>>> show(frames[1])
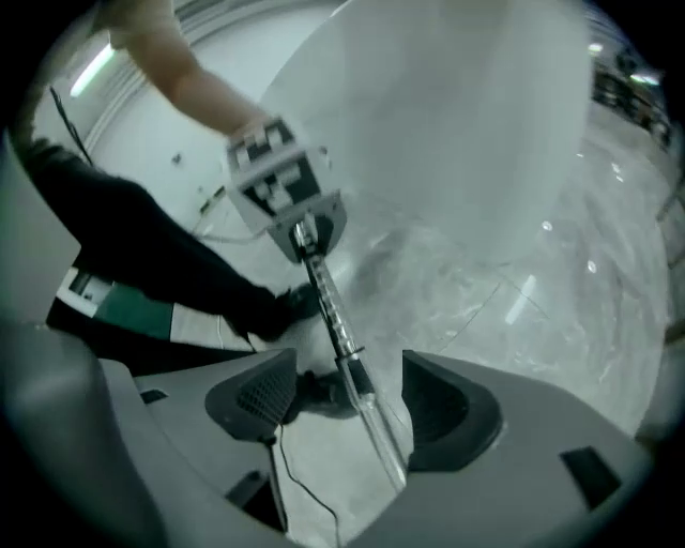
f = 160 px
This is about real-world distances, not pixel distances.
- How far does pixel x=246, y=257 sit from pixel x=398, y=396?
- 34.8 inches
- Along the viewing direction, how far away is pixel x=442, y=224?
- 15.7 inches
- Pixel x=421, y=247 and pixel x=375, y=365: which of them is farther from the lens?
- Pixel x=421, y=247
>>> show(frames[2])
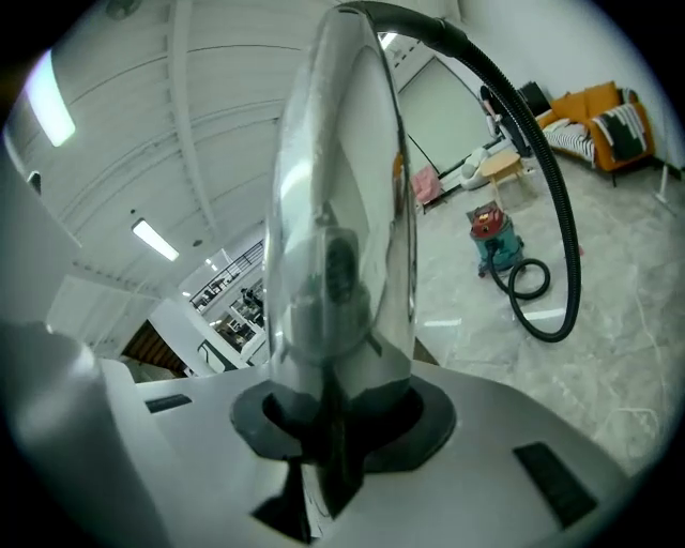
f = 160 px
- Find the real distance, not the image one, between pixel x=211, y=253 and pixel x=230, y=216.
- 42.8 inches
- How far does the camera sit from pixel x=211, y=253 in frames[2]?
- 127.7 inches
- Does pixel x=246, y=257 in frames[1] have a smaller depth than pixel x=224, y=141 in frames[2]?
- Yep
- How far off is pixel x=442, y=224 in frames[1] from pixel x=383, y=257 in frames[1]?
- 7.5 inches
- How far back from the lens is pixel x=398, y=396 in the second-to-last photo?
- 11.3 inches
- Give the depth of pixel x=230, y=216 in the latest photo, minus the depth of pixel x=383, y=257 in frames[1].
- 97.4 inches
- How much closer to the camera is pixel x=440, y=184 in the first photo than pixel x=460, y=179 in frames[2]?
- 87.6 inches
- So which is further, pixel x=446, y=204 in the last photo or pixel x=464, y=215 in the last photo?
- Pixel x=446, y=204 in the last photo
